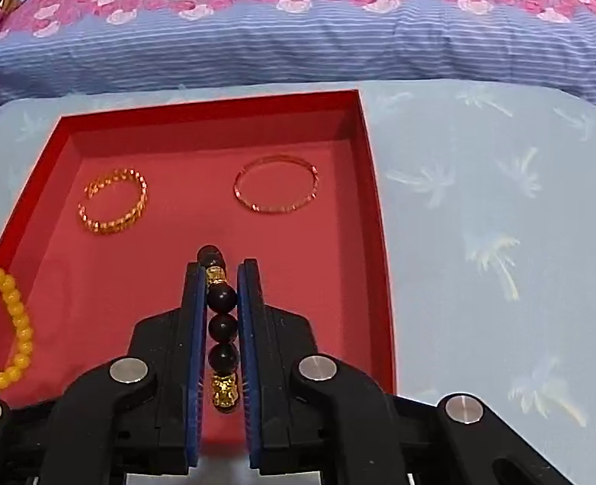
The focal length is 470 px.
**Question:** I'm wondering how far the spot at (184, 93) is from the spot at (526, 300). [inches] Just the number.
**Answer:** 13.7

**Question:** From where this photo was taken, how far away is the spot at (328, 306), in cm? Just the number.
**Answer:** 28.4

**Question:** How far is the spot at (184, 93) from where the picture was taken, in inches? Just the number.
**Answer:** 16.8

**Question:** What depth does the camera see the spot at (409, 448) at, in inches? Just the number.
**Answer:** 2.9

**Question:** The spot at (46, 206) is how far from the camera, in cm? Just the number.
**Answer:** 32.3

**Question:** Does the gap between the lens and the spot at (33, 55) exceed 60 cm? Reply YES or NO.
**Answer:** NO.

